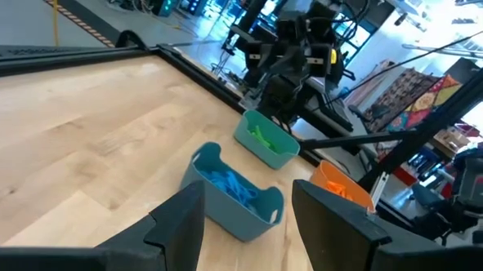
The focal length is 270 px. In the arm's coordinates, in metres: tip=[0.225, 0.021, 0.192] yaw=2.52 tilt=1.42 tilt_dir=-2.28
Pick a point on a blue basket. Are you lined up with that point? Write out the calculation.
Blue basket: pixel (246, 223)
Where the gripper would land, going straight down: below the image
Offset right in the image: about 0.119 m
Offset up in the image: about 0.177 m
Image right, in the arm's axes = (cos(yaw), sin(yaw)) = (cos(2.52), sin(2.52)) = (-0.813, 0.582)
Image up, in the arm's axes = (-sin(yaw), cos(yaw)) = (-0.582, -0.813)
Move = offset right * image right + offset up * image up = 0.119 * (-0.813, 0.582) + 0.177 * (-0.582, -0.813) = (-0.200, -0.075) m
Target = tip + move = (0.225, 0.021) + (-0.200, -0.075) = (0.025, -0.054) m
Length of the move = sqrt((-0.200)^2 + (-0.075)^2) = 0.214 m
Lined up (within 0.02 m)? 0.214 >= 0.02, so no
